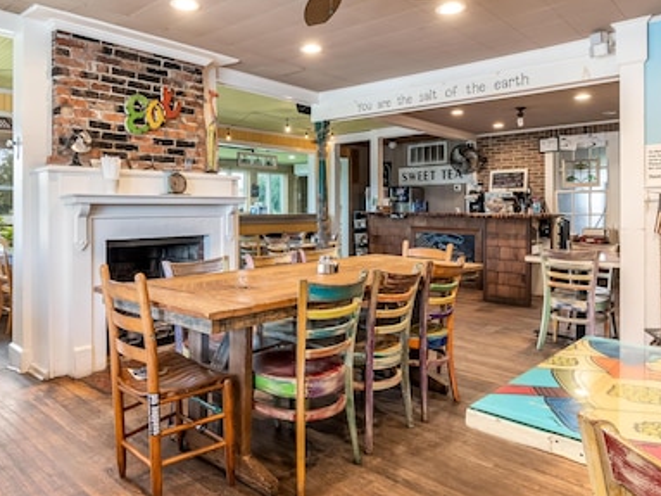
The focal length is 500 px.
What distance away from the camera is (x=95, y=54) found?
12.1ft

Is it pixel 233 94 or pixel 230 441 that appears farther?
pixel 233 94

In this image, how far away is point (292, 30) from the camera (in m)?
3.86

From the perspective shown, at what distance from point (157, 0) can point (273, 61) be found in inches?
64.5

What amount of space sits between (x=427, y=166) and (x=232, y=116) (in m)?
4.40

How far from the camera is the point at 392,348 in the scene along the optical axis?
276 cm

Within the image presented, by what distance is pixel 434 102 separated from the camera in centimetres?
523

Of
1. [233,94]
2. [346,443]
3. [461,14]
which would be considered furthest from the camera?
[233,94]

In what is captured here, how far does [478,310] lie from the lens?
643 centimetres

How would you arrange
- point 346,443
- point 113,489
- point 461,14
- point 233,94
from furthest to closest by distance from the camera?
point 233,94 → point 461,14 → point 346,443 → point 113,489

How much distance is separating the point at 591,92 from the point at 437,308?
4.10m

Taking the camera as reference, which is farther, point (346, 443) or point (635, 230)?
point (635, 230)

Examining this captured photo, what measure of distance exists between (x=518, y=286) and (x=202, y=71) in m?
4.71

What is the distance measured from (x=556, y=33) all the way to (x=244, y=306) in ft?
11.7

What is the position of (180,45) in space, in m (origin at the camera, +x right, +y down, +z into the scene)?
(-1.29, -1.74, 4.09)

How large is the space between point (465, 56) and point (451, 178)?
18.0 ft

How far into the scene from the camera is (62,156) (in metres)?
3.54

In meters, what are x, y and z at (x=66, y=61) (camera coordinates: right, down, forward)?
(-1.99, -1.41, 3.51)

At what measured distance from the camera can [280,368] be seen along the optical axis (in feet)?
7.90

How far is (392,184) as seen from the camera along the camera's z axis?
11130mm

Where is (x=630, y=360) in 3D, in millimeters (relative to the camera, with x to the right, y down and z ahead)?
(854, 316, 1570)

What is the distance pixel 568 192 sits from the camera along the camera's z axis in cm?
867

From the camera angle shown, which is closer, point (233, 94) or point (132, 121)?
point (132, 121)
